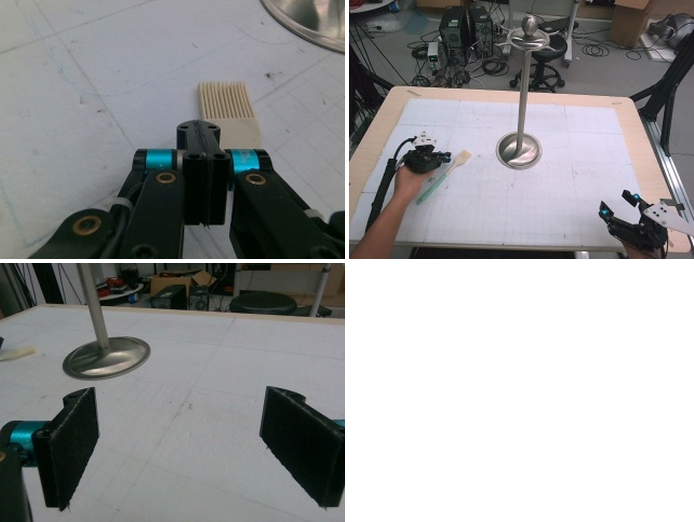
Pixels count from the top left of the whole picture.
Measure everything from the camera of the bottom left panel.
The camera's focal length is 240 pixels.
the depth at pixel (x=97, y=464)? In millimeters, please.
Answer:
About 215 millimeters.
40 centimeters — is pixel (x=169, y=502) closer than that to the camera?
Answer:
Yes.
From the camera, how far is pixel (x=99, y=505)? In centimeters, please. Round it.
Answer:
The depth is 18 centimeters.
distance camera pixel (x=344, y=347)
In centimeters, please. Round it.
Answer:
It's about 36 centimeters away.
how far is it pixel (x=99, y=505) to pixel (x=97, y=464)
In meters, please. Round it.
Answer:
Just about 0.04 meters.
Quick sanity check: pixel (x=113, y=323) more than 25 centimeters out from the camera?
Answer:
Yes.
